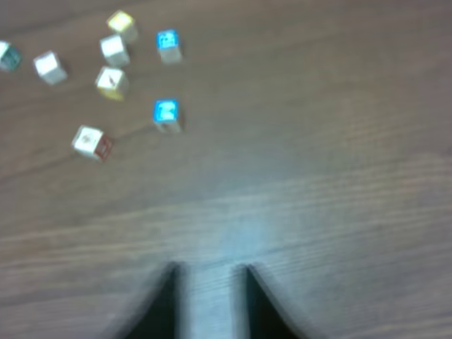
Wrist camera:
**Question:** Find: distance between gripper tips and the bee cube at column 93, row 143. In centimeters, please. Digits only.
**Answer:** 34.1

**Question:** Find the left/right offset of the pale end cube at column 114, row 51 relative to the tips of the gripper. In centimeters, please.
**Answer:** left: 15.5

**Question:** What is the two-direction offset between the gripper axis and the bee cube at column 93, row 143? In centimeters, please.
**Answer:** left: 16.1 / down: 6.5

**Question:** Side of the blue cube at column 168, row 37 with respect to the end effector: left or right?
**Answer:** left

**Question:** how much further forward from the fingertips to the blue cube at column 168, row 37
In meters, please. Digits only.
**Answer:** 0.403

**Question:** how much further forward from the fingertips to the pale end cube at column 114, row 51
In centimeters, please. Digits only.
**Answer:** 40.3

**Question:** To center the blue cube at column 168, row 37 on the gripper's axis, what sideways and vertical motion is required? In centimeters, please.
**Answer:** left: 7.6 / up: 5.3

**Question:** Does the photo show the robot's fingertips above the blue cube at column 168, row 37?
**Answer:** no

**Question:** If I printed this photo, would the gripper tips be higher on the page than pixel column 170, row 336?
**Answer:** yes

